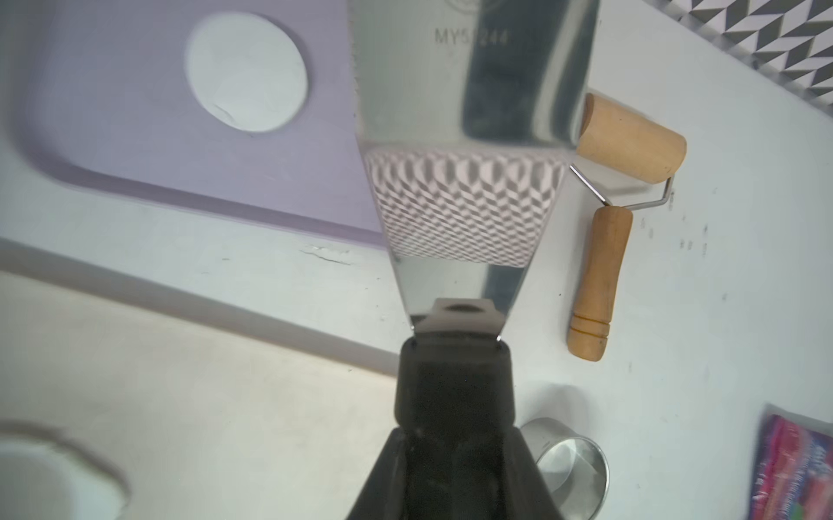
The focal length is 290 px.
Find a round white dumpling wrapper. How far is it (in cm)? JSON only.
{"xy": [246, 72], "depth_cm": 18.5}
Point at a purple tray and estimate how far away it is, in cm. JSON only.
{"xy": [134, 134], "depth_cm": 16.6}
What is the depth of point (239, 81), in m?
0.18
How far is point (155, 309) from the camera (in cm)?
17.2
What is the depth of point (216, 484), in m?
0.18
